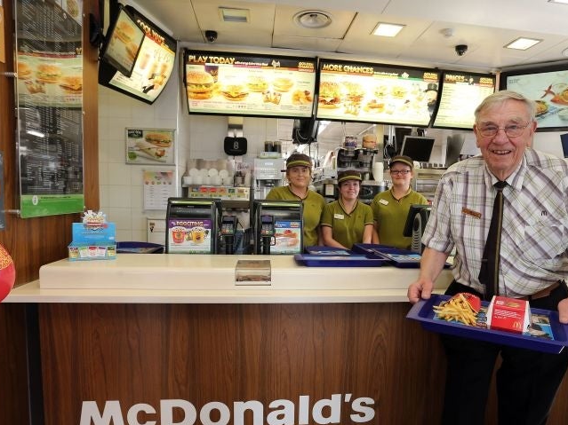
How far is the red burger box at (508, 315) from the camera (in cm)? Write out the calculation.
Edge pixels: (486, 315), (530, 322)
Real size ≈ 15.9 cm
Size in pixels = √((530 - 486)² + (322 - 315)²) = 45 px
Focal length ≈ 410 px
Depth = focal length × real size / size in pixels = 410 × 15.9 / 45 = 144.9 cm
